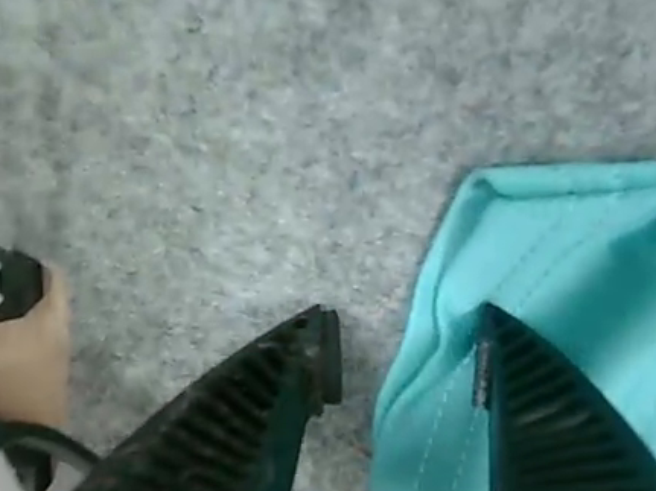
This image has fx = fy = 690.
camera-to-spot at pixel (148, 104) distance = 4.4 in
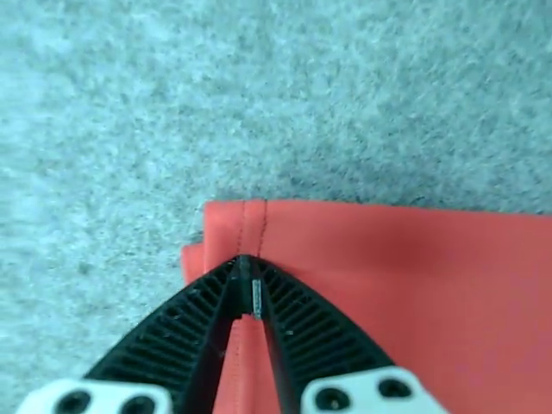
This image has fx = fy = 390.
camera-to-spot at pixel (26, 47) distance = 3.9 in
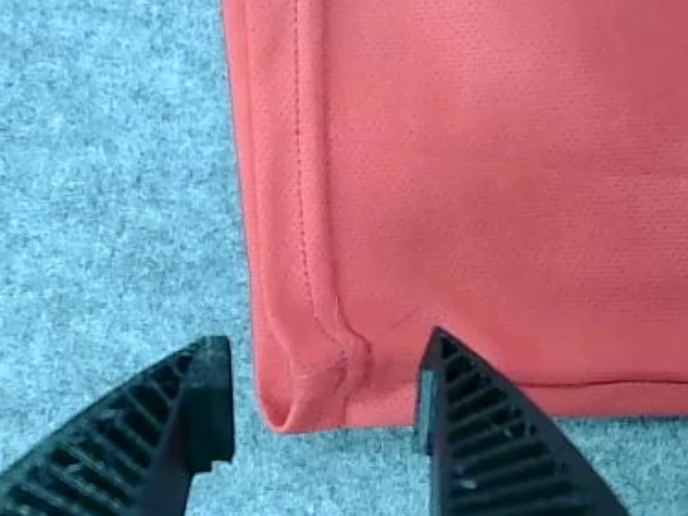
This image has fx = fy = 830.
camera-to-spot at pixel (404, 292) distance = 7.5 in
